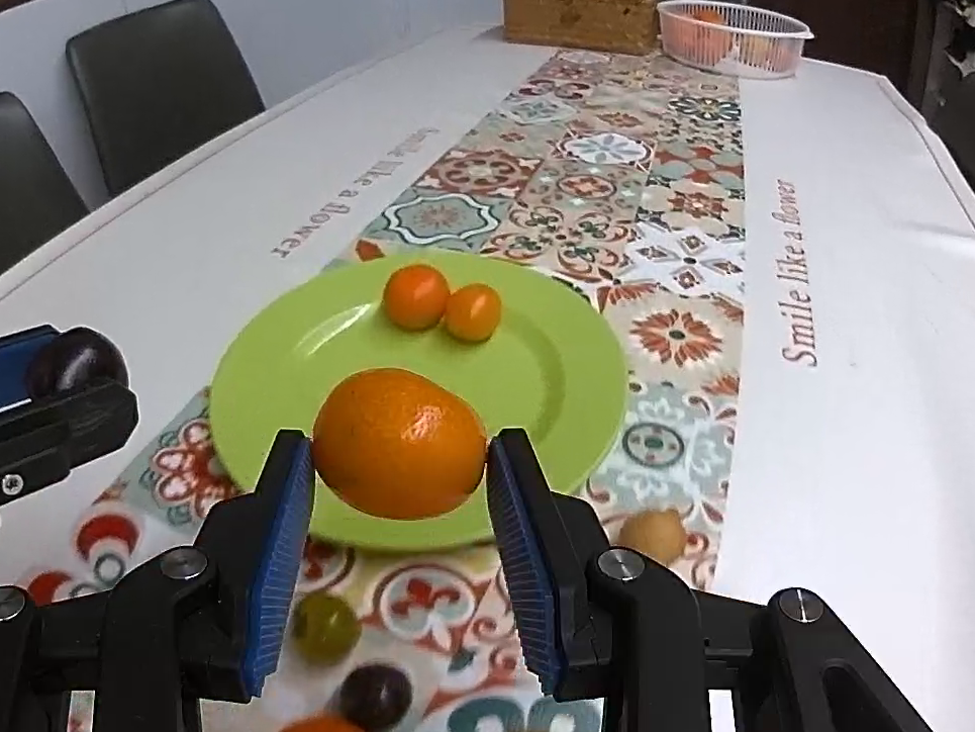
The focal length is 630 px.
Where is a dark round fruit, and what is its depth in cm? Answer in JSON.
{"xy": [377, 693], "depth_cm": 18.2}
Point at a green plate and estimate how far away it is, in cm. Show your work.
Position in the image: (551, 373)
Opposite edges: (218, 367), (627, 373)
Apparent size = √((627 − 218)² + (373 − 367)²) = 409 px
Physical size ≈ 22.3 cm
Distance = focal length × physical size / apparent size = 630 × 22.3 / 409 = 34.3 cm
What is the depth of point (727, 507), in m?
0.248
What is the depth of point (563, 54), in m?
0.925
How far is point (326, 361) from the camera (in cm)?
35.8
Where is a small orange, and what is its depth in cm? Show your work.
Position in the image: (416, 290)
Opposite edges: (415, 263), (415, 330)
Apparent size = 330 − 263 = 67 px
Physical size ≈ 3.9 cm
Distance = focal length × physical size / apparent size = 630 × 3.9 / 67 = 36.7 cm
